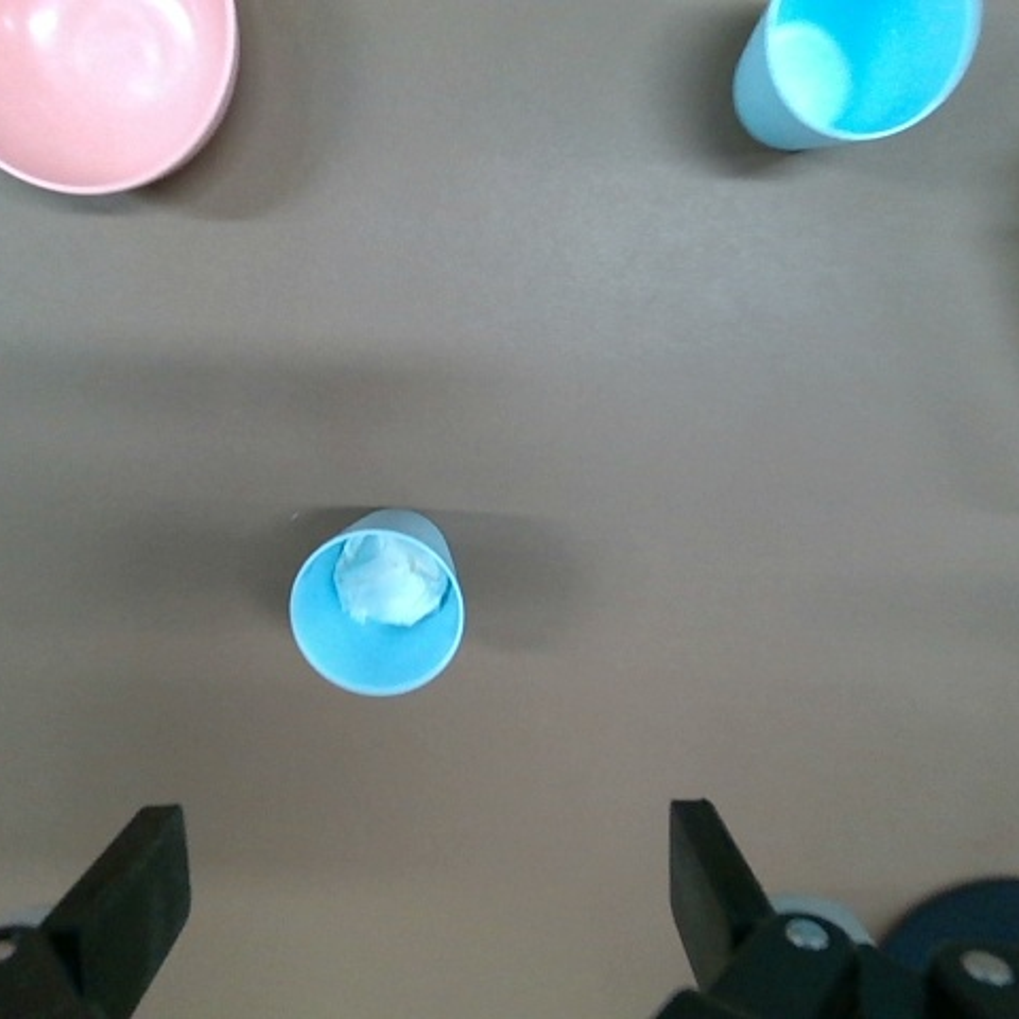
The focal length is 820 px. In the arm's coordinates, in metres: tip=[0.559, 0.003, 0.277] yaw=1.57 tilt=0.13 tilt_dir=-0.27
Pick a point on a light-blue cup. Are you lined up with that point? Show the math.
Light-blue cup: at (374, 659)
Where the gripper would land: (475, 504)
Error right in the picture ≈ -0.048 m
Error up in the picture ≈ -0.065 m
Picture right, in the arm's axes = (cos(yaw), sin(yaw)) = (cos(1.57), sin(1.57)) = (0.001, 1.000)
Picture up, in the arm's axes = (-sin(yaw), cos(yaw)) = (-1.000, 0.001)
Move = error right × picture right + error up × picture up = -0.048 × (0.001, 1.000) + (-0.065) × (-1.000, 0.001) = (0.065, -0.048) m
New position = tip + move = (0.559, 0.003) + (0.065, -0.048) = (0.624, -0.045) m
Distance to move = √(0.065² + (-0.048)²) = 0.081 m
Lined up (within 0.02 m)? 0.081 ≥ 0.02, so no
